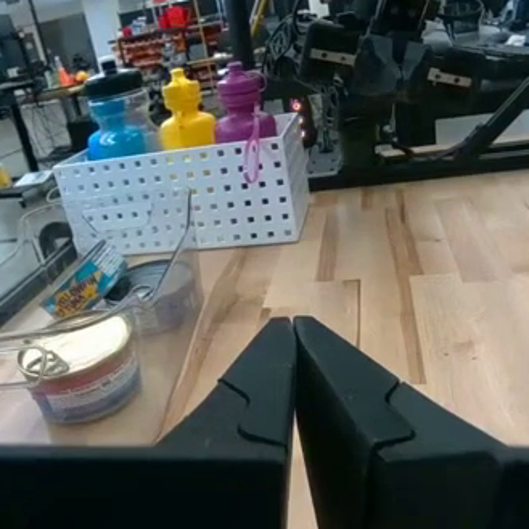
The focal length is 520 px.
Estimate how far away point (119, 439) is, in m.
0.345
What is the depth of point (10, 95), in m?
4.330
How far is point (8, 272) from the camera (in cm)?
62.2
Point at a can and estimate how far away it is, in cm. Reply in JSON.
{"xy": [86, 370], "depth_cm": 34.9}
